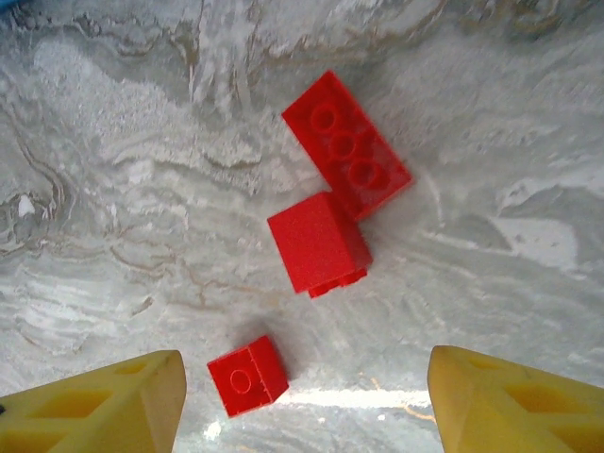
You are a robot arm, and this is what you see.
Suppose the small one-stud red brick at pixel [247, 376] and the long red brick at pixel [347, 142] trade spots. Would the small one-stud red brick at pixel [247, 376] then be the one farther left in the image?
no
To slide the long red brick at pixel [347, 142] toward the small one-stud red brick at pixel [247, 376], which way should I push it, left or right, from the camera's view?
left
